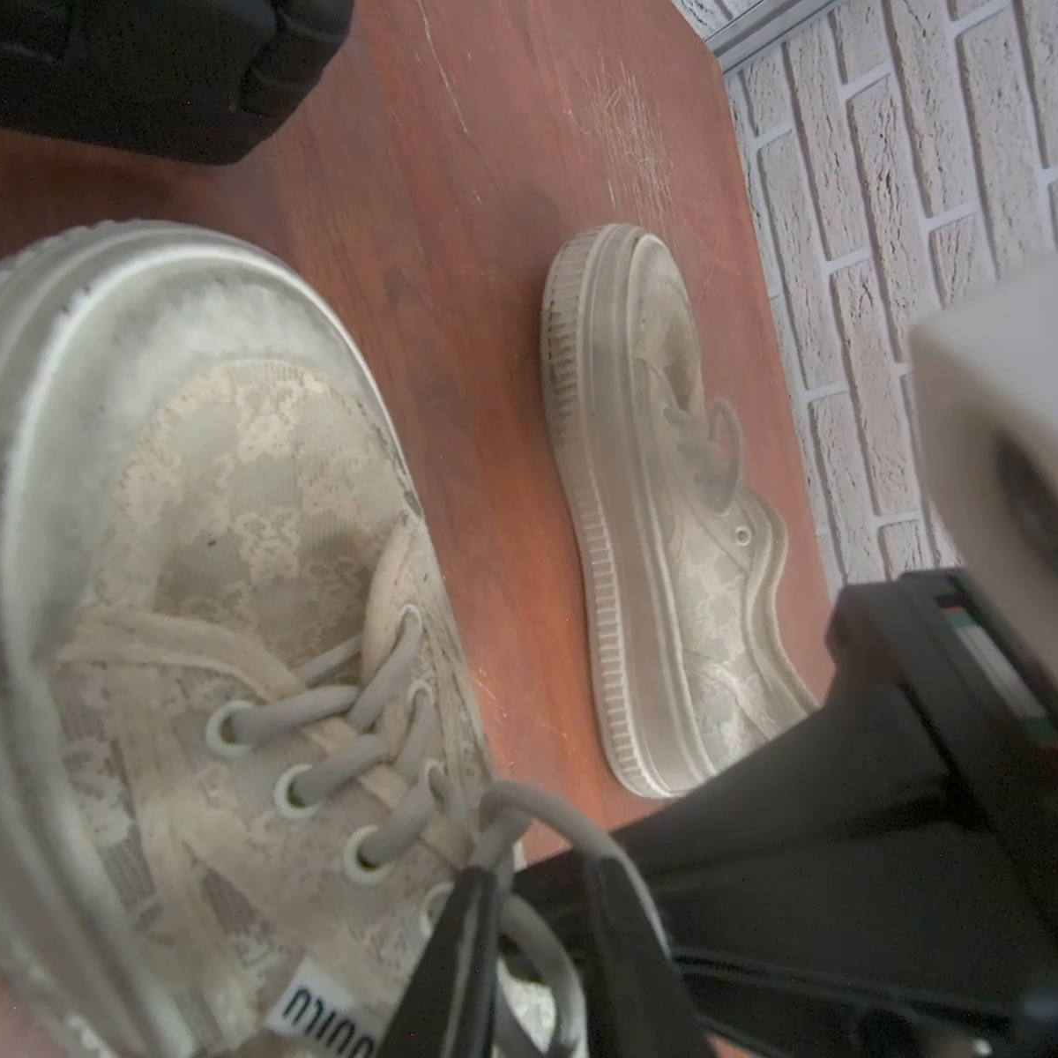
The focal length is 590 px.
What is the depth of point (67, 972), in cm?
9.3
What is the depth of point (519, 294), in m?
0.265
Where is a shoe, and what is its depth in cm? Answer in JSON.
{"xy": [703, 692], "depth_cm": 24.0}
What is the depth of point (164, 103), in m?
0.123
